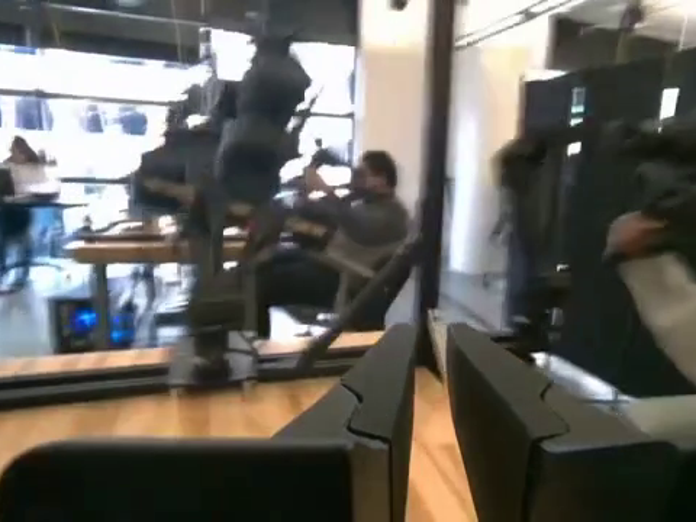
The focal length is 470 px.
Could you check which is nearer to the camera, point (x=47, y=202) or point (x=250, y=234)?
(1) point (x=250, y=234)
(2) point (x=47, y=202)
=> (1) point (x=250, y=234)
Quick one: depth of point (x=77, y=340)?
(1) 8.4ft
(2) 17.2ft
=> (1) 8.4ft
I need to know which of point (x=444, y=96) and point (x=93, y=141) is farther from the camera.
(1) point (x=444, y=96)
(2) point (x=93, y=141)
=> (2) point (x=93, y=141)
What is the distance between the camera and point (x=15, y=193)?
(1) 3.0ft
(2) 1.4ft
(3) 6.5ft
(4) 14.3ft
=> (4) 14.3ft
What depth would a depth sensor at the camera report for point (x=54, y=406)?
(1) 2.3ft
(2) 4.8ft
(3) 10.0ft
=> (1) 2.3ft
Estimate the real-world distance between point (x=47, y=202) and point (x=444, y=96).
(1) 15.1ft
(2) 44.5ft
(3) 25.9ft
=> (1) 15.1ft
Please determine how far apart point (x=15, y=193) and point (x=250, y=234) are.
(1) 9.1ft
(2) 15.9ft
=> (2) 15.9ft
